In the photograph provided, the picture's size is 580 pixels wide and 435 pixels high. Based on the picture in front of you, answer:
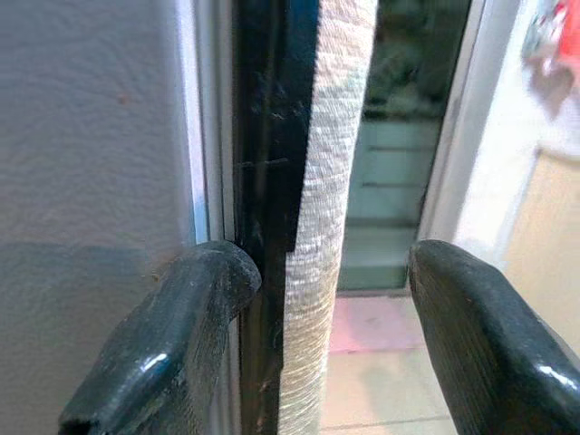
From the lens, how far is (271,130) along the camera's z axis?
79mm

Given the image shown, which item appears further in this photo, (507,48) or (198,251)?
(507,48)

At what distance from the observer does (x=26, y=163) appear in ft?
0.261

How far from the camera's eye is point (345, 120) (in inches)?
3.45

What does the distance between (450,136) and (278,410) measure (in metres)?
1.070

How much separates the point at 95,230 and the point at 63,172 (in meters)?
0.016

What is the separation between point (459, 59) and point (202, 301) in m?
1.115

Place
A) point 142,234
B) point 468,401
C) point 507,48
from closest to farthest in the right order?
point 468,401 < point 142,234 < point 507,48

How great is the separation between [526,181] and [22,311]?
46.57 inches

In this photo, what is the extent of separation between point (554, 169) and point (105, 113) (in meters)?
1.147

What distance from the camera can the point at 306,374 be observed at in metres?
0.116

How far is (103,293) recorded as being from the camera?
9.7 centimetres

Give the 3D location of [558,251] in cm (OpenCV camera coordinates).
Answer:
(69.9, 8.8, 96.4)

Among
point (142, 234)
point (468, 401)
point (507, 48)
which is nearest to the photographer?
point (468, 401)

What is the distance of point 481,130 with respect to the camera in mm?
960

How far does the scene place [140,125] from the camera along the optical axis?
0.263ft

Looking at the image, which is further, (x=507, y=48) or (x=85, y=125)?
(x=507, y=48)

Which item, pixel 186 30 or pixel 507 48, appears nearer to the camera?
pixel 186 30

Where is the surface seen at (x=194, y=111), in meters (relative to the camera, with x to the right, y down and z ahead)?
(-0.022, -0.024, 0.083)

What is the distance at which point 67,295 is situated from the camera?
0.096 m

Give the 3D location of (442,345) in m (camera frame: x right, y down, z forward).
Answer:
(0.033, 0.028, 0.080)

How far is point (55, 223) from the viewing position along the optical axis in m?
0.087

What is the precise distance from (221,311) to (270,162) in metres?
0.035
